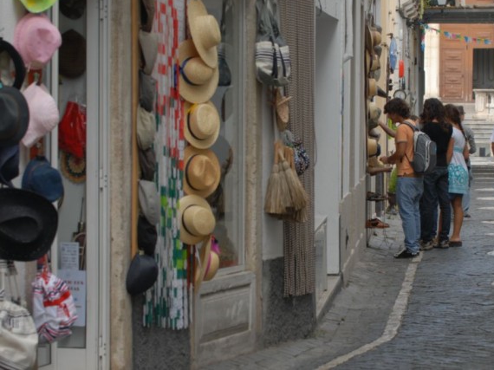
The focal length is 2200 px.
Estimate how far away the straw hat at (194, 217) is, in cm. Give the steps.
Endpoints: (194, 194), (194, 245)
Physical size ~ 32.0 cm
Apparent size = 245 - 194 = 51 px
Distance = focal length * physical size / apparent size = 2200 * 32.0 / 51 = 1380.4 cm
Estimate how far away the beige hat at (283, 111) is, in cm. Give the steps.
Endpoints: (282, 90), (280, 130)
Physical size ~ 29.3 cm
Apparent size = sqrt((282 - 280)**2 + (130 - 90)**2) = 40 px
Distance = focal length * physical size / apparent size = 2200 * 29.3 / 40 = 1611.5 cm
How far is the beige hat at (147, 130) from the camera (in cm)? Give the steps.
Endpoints: (144, 109), (144, 150)
Physical size ~ 24.2 cm
Apparent size = 150 - 109 = 41 px
Distance = focal length * physical size / apparent size = 2200 * 24.2 / 41 = 1298.5 cm
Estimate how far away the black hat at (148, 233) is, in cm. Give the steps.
Endpoints: (144, 216), (144, 253)
Physical size ~ 22.0 cm
Apparent size = 253 - 216 = 37 px
Distance = focal length * physical size / apparent size = 2200 * 22.0 / 37 = 1308.1 cm
